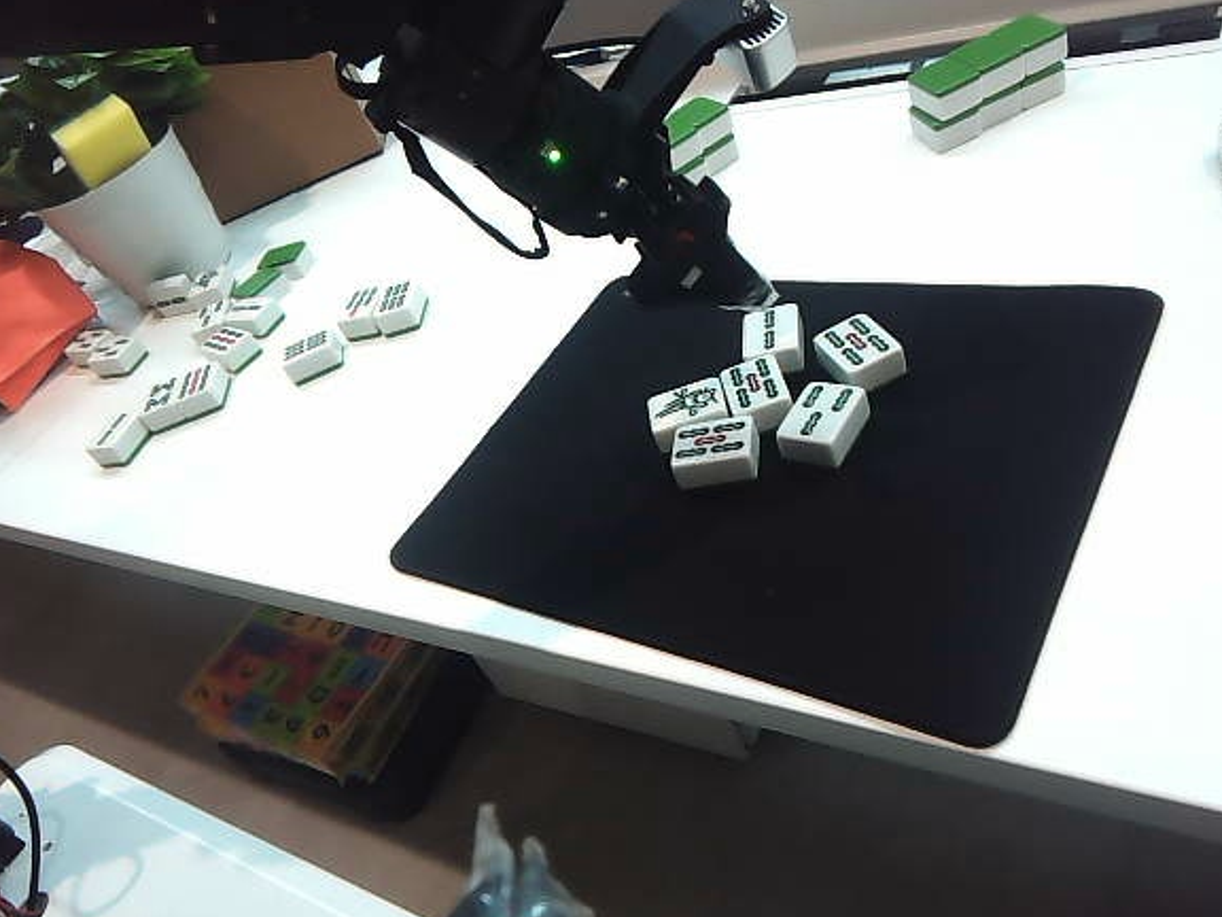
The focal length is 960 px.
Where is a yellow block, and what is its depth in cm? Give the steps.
Position in the image: (100, 134)
Edge pixels: (68, 165), (136, 119)
Apparent span = √((136 - 68)² + (165 - 119)²) = 82 px
Actual span ≈ 7.6 cm
Distance = focal length × actual span / apparent span = 960 × 7.6 / 82 = 89.0 cm
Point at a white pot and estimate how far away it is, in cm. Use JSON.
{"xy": [132, 209], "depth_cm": 93.3}
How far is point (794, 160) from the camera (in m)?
0.755
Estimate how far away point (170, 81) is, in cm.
95.6
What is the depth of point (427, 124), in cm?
39.4
